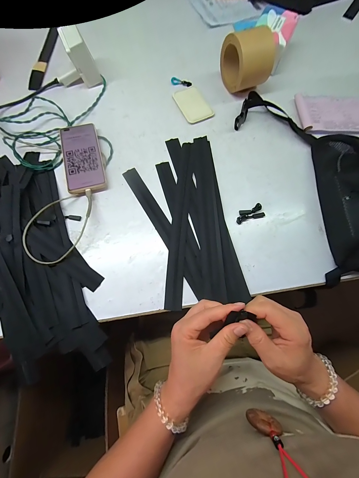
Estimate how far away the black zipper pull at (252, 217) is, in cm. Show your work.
Edge pixels: (236, 221), (264, 213)
Real size ≈ 5.9 cm
Apparent size = sqrt((264 - 236)^2 + (221 - 213)^2) = 29 px
Focal length ≈ 210 px
Depth = focal length * real size / apparent size = 210 * 5.9 / 29 = 42.7 cm
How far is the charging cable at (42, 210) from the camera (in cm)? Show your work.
Edge pixels: (91, 191), (27, 255)
Real size ≈ 17.3 cm
Apparent size = sqrt((91 - 27)^2 + (255 - 191)^2) = 91 px
Depth = focal length * real size / apparent size = 210 * 17.3 / 91 = 39.9 cm
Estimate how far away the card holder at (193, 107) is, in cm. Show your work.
Edge pixels: (182, 89), (203, 121)
Real size ≈ 9.1 cm
Apparent size = sqrt((203 - 182)^2 + (121 - 89)^2) = 38 px
Depth = focal length * real size / apparent size = 210 * 9.1 / 38 = 50.3 cm
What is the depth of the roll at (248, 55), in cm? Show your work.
Edge pixels: (248, 29), (247, 89)
Real size ≈ 14.0 cm
Apparent size = sqrt((248 - 247)^2 + (89 - 29)^2) = 60 px
Depth = focal length * real size / apparent size = 210 * 14.0 / 60 = 49.0 cm
